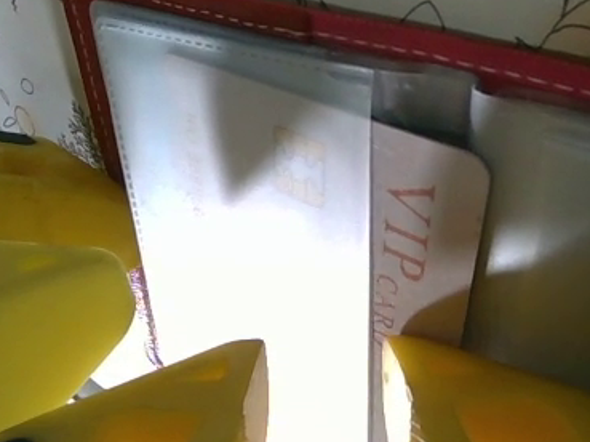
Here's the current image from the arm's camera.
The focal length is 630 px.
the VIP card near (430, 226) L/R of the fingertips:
right
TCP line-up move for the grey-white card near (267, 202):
0.9 cm to the left / 1.8 cm up
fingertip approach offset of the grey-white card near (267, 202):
1.7 cm
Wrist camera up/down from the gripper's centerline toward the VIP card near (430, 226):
up
